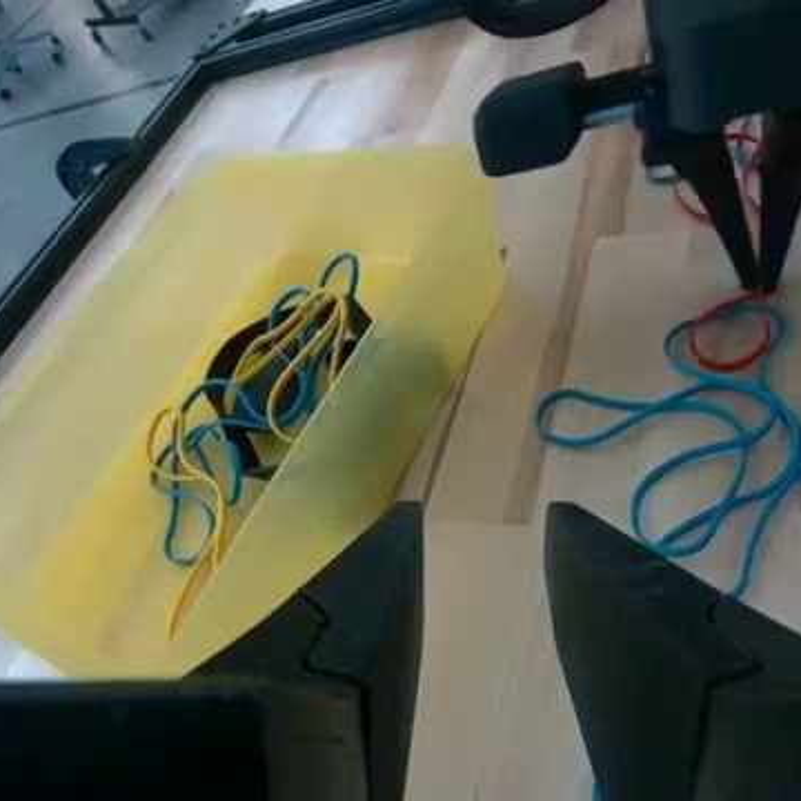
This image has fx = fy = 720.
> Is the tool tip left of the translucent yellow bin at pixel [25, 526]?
no
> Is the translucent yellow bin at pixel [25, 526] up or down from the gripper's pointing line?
down
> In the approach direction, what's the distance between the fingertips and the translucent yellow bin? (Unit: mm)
210 mm
